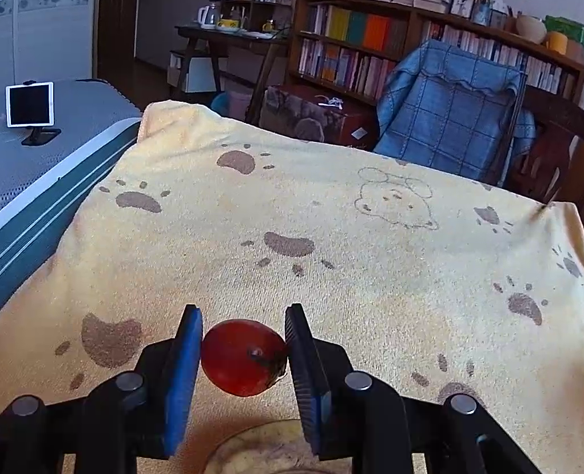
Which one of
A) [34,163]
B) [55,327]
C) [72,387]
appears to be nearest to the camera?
[72,387]

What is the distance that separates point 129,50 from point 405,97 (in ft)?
15.164

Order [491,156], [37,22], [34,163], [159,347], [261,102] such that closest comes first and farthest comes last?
[159,347] → [34,163] → [491,156] → [261,102] → [37,22]

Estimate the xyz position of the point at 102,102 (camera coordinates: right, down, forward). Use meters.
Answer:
(-0.972, -0.704, 1.546)

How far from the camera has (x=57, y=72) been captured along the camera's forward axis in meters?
2.600

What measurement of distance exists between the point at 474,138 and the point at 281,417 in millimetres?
1286

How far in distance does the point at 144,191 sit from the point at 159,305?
14.8cm

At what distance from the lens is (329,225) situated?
1.076 ft

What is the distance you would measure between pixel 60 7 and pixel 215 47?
1626 mm

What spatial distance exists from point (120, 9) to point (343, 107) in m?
4.469

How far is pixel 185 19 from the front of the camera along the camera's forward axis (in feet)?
10.431

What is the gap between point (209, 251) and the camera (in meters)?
0.267

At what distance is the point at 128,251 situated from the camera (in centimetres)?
24.6

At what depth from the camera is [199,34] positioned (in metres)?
2.203

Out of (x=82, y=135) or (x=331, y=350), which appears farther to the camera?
(x=82, y=135)

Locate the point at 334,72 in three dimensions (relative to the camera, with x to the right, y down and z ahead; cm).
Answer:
(26.1, -91.9, 183.5)

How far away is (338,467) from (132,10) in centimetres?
573.8

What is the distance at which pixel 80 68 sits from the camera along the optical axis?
107.92 inches

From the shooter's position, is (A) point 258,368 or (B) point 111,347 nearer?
(A) point 258,368

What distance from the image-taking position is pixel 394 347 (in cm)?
23.2

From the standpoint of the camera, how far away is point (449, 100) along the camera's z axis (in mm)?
1194

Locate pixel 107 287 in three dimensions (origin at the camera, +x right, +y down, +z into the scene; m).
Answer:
(-0.126, 0.036, 0.218)

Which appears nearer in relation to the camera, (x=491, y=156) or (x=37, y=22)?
(x=491, y=156)
